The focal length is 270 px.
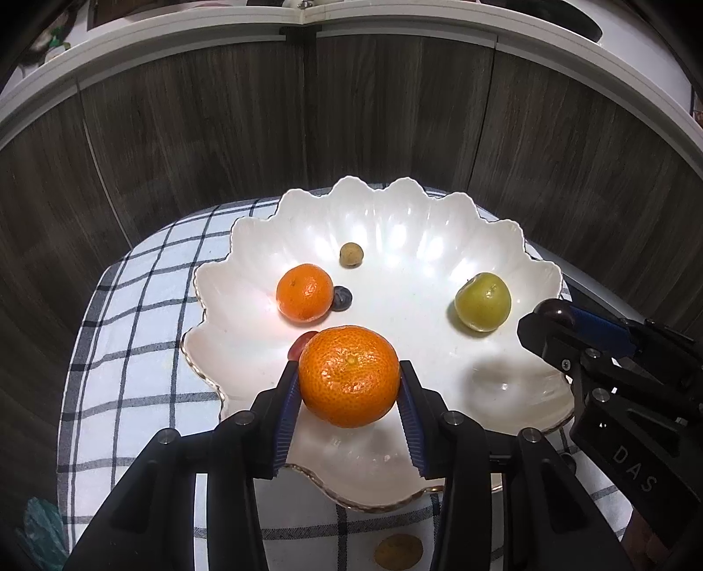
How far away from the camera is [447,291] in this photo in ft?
0.793

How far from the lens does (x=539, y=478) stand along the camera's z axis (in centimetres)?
4.5

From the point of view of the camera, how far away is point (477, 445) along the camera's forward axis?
6.2 cm

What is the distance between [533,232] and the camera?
1.259 ft

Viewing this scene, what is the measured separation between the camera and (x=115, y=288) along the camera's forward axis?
0.792 feet

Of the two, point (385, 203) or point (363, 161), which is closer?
point (385, 203)

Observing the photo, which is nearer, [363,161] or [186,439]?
[186,439]

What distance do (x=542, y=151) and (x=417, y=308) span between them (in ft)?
1.113

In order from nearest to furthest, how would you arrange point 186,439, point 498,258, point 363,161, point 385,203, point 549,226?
point 186,439
point 498,258
point 385,203
point 549,226
point 363,161

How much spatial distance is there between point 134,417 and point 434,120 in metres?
0.554

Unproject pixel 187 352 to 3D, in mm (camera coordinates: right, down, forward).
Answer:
(-88, 30, 129)

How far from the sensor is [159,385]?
0.176m

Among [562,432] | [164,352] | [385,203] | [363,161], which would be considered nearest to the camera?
[562,432]

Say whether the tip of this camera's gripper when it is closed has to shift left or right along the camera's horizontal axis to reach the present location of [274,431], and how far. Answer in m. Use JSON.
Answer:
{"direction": "left", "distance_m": 0.022}

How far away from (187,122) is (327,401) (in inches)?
18.24

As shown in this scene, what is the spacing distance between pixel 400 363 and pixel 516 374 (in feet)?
0.397

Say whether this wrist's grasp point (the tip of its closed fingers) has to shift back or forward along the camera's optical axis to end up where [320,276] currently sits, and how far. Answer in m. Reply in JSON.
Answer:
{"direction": "forward", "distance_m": 0.074}

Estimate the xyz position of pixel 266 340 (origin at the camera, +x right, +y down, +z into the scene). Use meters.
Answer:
(-0.062, 0.032, 0.199)

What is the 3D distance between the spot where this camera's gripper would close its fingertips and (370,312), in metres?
0.101

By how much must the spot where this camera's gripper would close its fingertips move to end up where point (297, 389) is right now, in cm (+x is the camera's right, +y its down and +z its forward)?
(-1.9, 0.1, -2.9)

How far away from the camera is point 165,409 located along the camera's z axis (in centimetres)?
16.4

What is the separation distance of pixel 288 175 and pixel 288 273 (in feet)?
1.523

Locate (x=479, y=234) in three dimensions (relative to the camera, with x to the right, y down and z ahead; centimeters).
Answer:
(13.0, -6.3, 23.9)

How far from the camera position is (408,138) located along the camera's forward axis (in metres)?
0.417

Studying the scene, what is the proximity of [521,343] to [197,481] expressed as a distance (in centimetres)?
21.9

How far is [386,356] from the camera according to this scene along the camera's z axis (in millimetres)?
105

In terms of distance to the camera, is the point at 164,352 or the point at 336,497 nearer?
the point at 336,497
